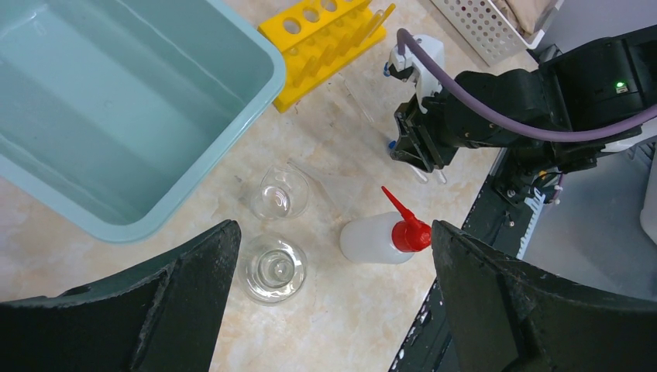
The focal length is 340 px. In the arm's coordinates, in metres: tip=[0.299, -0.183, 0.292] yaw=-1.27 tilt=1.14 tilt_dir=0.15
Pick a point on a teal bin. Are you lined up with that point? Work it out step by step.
Teal bin: at (142, 79)
Spot straight below the gripper: (260, 255)
Error right in the image ≈ -0.152 m
Error up in the image ≈ 0.200 m
Image right, in the arm's axes = (cos(yaw), sin(yaw)) = (cos(-1.27), sin(-1.27)) = (0.296, -0.955)
Image up, in the arm's axes = (-sin(yaw), cos(yaw)) = (0.955, 0.296)
Move = error right · image right + error up · image up = -0.152 · (0.296, -0.955) + 0.200 · (0.955, 0.296) = (0.146, 0.204) m
New position = tip + move = (0.299, -0.183) + (0.146, 0.204) = (0.445, 0.021) m
Distance to move = √(0.146² + 0.204²) = 0.251 m
Lined up (within 0.02 m)? 0.251 ≥ 0.02, so no
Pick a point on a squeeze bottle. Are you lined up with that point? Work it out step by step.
Squeeze bottle: at (382, 238)
Spot straight below the gripper: (260, 255)
Error right in the image ≈ 0.117 m
Error up in the image ≈ 0.017 m
Image right, in the arm's axes = (cos(yaw), sin(yaw)) = (cos(-1.27), sin(-1.27)) = (0.296, -0.955)
Image up, in the arm's axes = (-sin(yaw), cos(yaw)) = (0.955, 0.296)
Move = error right · image right + error up · image up = 0.117 · (0.296, -0.955) + 0.017 · (0.955, 0.296) = (0.051, -0.107) m
New position = tip + move = (0.299, -0.183) + (0.051, -0.107) = (0.350, -0.290) m
Distance to move = √(0.051² + (-0.107)²) = 0.119 m
Lined up (within 0.02 m)? 0.119 ≥ 0.02, so no
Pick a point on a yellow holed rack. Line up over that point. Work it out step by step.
Yellow holed rack: at (315, 21)
Spot straight below the gripper: (260, 255)
Error right in the image ≈ 0.039 m
Error up in the image ≈ 0.277 m
Image right, in the arm's axes = (cos(yaw), sin(yaw)) = (cos(-1.27), sin(-1.27)) = (0.296, -0.955)
Image up, in the arm's axes = (-sin(yaw), cos(yaw)) = (0.955, 0.296)
Move = error right · image right + error up · image up = 0.039 · (0.296, -0.955) + 0.277 · (0.955, 0.296) = (0.276, 0.045) m
New position = tip + move = (0.299, -0.183) + (0.276, 0.045) = (0.575, -0.138) m
Distance to move = √(0.276² + 0.045²) = 0.280 m
Lined up before the move (within 0.02 m)? 0.280 ≥ 0.02, so no
